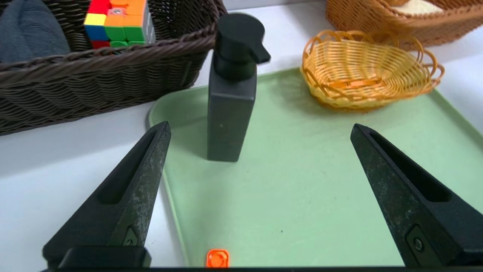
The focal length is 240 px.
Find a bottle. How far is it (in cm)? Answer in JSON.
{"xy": [240, 52], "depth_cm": 15.2}
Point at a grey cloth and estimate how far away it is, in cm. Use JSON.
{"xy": [32, 37], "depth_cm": 23.4}
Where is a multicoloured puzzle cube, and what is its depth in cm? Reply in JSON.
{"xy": [118, 23], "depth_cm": 24.5}
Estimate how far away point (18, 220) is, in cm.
20.6
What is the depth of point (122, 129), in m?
0.265
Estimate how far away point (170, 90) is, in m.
0.273
